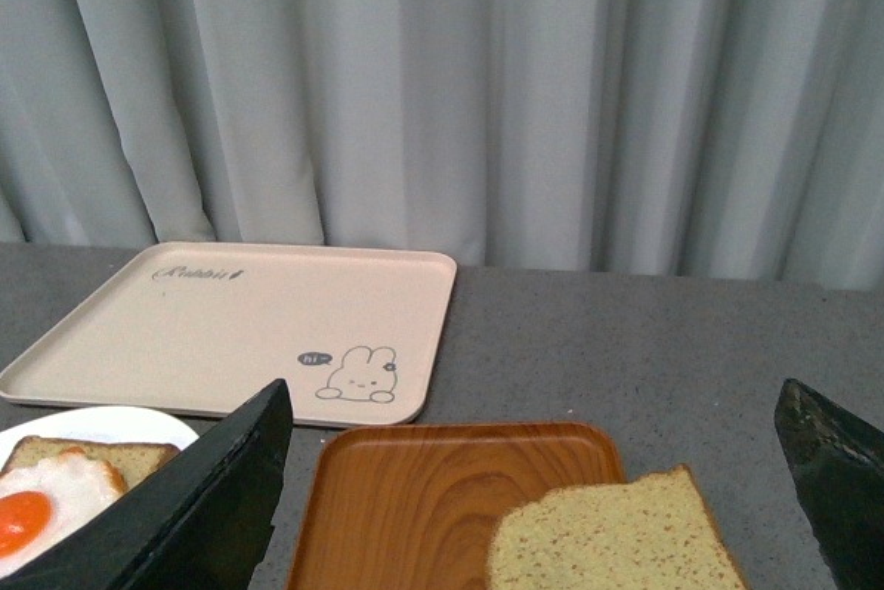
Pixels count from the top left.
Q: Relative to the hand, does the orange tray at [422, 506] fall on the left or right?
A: Left, as far as I can tell.
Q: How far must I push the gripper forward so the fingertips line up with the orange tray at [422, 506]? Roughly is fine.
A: About 8 inches, forward only.
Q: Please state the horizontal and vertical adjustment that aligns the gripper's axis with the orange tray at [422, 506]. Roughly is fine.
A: The gripper should go 2 inches to the left and 11 inches down.
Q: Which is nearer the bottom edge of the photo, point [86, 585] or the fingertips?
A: Point [86, 585] is nearer the bottom of the photo than the fingertips.
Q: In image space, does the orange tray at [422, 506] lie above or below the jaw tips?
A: In the image, the orange tray at [422, 506] is below the jaw tips.
